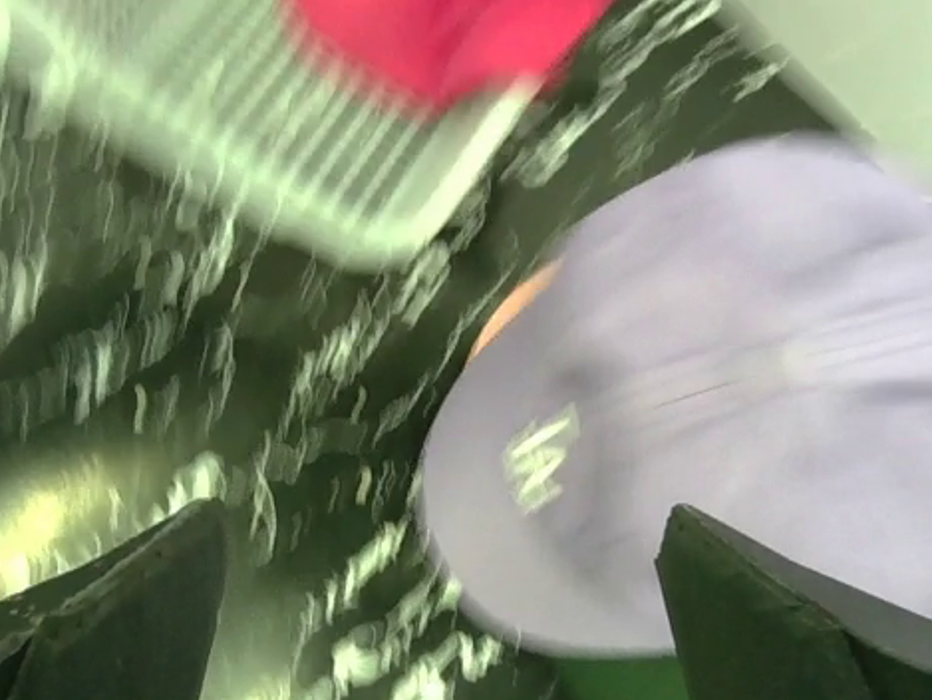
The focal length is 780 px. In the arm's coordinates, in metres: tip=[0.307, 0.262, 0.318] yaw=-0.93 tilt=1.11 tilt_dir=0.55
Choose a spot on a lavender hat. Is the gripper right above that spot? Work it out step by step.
Lavender hat: pixel (789, 341)
Where the gripper would land: (350, 576)
Error right in the picture ≈ 0.114 m
Error up in the picture ≈ 0.060 m
Picture right, in the arm's axes = (cos(yaw), sin(yaw)) = (cos(-0.93), sin(-0.93)) = (0.598, -0.802)
Picture up, in the arm's axes = (-sin(yaw), cos(yaw)) = (0.802, 0.598)
Move = error right · picture right + error up · picture up = 0.114 · (0.598, -0.802) + 0.060 · (0.802, 0.598) = (0.116, -0.056) m
New position = tip + move = (0.307, 0.262) + (0.116, -0.056) = (0.423, 0.206) m
Distance to move = √(0.116² + (-0.056)²) = 0.129 m
Lined up (within 0.02 m)? 0.129 ≥ 0.02, so no
